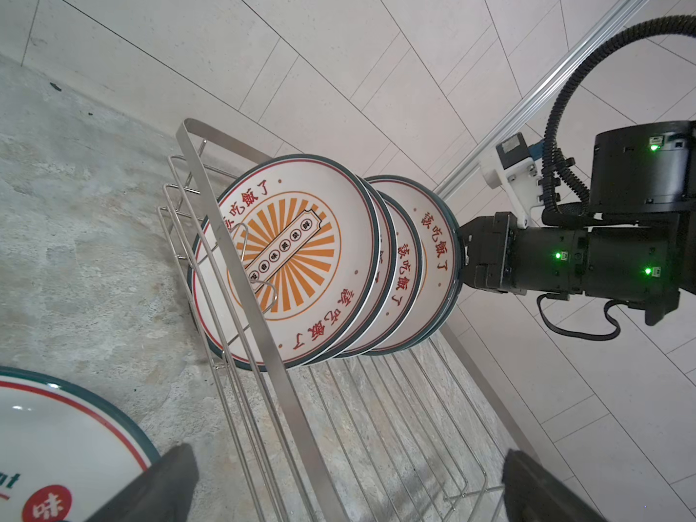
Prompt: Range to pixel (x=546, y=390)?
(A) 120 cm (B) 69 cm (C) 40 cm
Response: B

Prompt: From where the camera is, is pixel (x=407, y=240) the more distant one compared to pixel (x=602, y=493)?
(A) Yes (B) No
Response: B

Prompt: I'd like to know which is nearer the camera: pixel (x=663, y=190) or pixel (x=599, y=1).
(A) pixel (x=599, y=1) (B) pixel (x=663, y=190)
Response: B

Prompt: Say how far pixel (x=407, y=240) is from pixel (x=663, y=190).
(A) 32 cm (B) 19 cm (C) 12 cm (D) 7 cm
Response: B

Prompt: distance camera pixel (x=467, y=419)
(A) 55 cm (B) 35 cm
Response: A

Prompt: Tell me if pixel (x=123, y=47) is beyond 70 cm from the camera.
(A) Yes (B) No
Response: B

